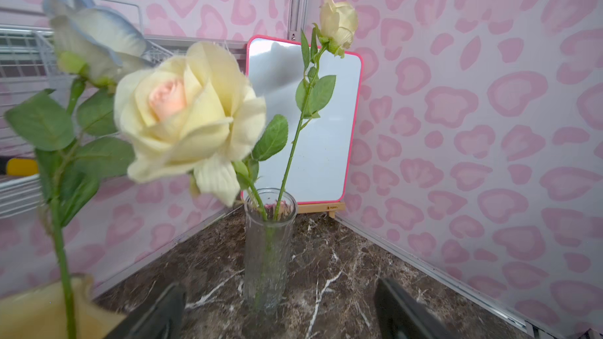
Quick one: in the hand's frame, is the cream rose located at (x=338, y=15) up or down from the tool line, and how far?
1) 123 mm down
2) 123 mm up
2
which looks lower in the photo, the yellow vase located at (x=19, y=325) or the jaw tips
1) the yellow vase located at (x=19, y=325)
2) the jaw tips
1
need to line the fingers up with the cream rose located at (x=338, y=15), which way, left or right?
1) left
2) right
2
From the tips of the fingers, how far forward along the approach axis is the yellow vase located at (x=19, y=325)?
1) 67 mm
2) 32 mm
2
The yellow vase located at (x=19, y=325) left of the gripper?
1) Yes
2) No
1
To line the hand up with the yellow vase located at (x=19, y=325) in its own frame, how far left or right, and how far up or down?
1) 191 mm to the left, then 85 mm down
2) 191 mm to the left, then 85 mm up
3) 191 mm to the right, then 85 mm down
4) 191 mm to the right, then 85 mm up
1
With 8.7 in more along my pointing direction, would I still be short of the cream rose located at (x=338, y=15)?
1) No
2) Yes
2
